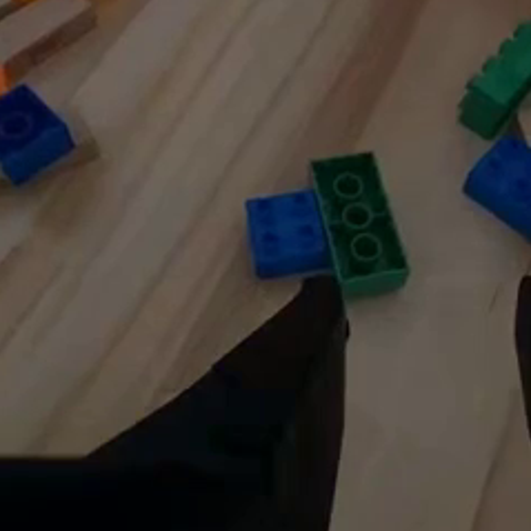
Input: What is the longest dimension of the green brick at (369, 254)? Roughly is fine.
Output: 7 cm, roughly.
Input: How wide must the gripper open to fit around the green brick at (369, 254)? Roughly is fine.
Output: 3 cm, roughly.
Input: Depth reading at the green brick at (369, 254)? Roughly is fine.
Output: About 32 cm.
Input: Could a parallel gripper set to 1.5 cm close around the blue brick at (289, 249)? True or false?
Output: False.
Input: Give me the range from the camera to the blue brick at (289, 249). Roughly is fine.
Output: Estimated at 32 cm.
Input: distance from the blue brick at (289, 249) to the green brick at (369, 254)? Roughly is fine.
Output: Around 4 cm.
